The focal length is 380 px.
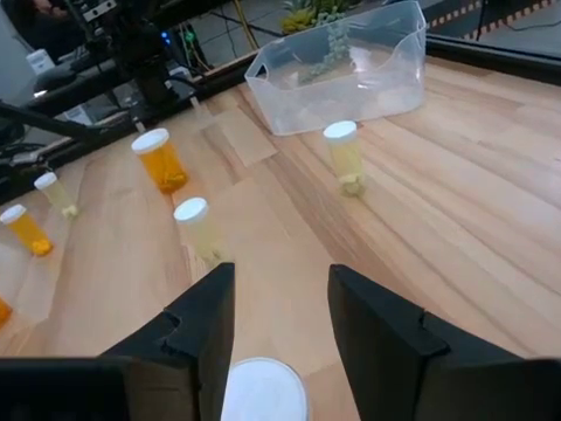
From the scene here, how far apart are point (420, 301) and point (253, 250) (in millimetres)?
138

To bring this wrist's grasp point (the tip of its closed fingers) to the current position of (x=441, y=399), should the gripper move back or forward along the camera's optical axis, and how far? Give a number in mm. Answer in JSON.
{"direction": "back", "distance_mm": 53}

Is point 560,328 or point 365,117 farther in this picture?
point 365,117

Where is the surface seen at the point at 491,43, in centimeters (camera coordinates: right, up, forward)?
(24.0, 19.0, 44.9)

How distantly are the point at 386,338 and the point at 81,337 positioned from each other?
0.989ft

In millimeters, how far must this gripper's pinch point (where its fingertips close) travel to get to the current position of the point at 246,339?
160

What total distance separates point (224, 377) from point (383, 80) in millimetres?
380

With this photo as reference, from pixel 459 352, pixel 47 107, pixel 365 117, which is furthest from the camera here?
pixel 47 107

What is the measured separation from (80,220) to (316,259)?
33.2 cm

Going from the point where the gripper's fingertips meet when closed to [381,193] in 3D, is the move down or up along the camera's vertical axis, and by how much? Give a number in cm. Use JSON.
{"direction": "up", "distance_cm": 3.3}

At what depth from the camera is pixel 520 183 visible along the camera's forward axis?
11.49 inches

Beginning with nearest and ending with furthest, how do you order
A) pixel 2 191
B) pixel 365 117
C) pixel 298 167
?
pixel 298 167 < pixel 365 117 < pixel 2 191

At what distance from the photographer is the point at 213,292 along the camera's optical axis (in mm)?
82

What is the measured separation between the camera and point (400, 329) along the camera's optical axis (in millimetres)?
69

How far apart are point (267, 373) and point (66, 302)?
0.273m

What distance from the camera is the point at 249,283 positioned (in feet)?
0.955

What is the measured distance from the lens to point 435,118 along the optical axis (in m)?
0.397

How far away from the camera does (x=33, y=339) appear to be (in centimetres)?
31.3

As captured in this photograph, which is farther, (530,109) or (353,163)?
(530,109)

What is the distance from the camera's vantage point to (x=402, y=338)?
6.7cm

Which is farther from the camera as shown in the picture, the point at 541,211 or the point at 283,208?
the point at 283,208

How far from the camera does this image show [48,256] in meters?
0.417

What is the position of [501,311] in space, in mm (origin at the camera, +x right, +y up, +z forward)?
(123, -56, 219)

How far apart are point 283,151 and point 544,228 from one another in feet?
0.858

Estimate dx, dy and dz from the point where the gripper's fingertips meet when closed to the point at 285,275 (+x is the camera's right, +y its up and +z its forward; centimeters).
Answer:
(0.1, -3.0, 17.7)

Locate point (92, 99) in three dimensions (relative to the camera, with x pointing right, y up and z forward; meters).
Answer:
(-0.521, 0.306, 1.009)

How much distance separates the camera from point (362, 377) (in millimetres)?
83
